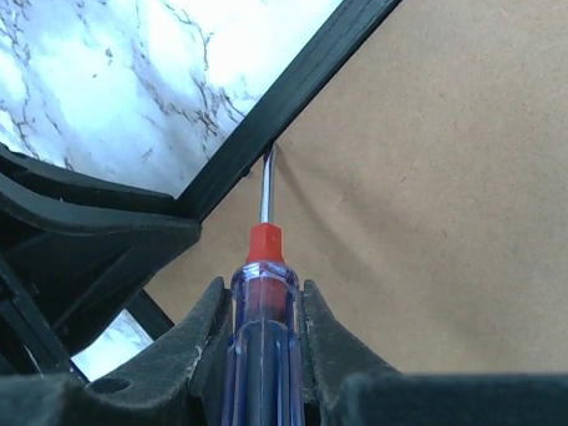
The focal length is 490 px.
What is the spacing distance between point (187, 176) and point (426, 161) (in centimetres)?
11.8

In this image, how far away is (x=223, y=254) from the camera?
23.8 centimetres

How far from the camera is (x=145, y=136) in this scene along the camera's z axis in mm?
251

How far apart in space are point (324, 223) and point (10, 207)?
12.1 cm

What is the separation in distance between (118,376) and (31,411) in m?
0.047

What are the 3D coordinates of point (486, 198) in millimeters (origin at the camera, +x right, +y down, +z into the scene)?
(78, -6, 187)

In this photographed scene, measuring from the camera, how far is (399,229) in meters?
0.203

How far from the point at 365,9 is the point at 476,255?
0.106 m

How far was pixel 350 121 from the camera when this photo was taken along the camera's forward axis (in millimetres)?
201

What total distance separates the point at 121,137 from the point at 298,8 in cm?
11.3

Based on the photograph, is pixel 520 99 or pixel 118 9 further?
pixel 118 9

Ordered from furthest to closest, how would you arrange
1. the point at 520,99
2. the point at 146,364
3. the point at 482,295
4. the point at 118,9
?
1. the point at 118,9
2. the point at 482,295
3. the point at 520,99
4. the point at 146,364

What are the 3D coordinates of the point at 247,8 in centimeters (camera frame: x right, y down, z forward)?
(-1.6, -9.0, 21.7)

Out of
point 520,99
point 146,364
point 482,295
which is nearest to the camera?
point 146,364

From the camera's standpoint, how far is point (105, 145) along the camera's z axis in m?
0.262

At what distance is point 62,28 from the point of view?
0.255 metres

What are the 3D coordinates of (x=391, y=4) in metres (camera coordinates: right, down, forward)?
(0.040, -0.078, 0.183)

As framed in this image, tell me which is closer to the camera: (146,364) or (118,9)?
(146,364)

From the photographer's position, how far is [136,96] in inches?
9.77

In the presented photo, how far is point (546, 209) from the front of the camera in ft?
0.592

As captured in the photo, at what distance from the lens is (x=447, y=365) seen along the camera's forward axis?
0.682 ft

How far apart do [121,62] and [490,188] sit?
0.184m

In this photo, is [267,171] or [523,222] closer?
[523,222]
